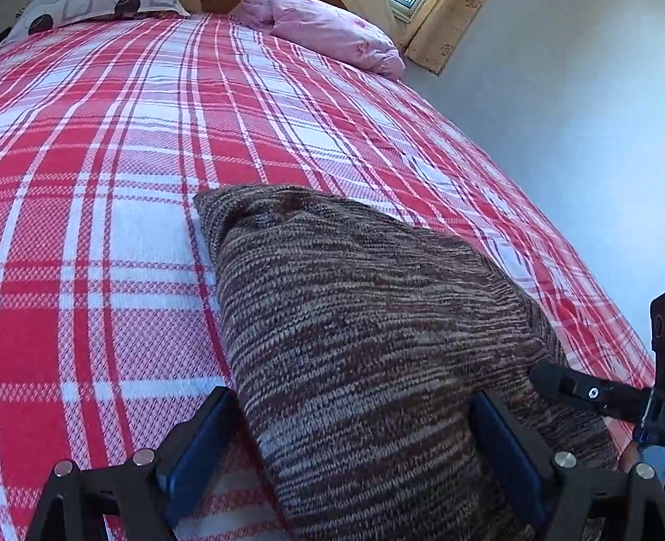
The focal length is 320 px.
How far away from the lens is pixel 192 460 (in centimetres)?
6.9

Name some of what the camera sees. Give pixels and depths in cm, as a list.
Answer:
- brown-and-grey marled knit garment [364,339]: 9.2 cm
- red-and-white plaid bedspread [89,204]: 13.8 cm

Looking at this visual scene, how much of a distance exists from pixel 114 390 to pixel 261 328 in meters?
0.06

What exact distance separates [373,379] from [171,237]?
0.12 m

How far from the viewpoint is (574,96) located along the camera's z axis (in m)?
1.08

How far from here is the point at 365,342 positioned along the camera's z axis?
9.2 cm

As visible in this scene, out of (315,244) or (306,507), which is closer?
(306,507)

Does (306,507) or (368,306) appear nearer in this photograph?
(306,507)

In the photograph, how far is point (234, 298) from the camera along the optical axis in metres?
0.11

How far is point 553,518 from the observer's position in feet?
0.13

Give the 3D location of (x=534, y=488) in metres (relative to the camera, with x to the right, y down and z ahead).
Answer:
(0.049, 0.052, 0.054)

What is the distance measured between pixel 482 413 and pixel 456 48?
1916 mm

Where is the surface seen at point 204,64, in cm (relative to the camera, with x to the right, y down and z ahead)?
(-18.8, -30.2, 37.3)

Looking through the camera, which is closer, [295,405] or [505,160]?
[295,405]

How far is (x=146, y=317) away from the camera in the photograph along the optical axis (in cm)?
11.7

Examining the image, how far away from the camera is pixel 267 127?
0.928 feet

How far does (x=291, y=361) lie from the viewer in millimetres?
90

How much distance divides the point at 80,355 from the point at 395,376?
115 millimetres
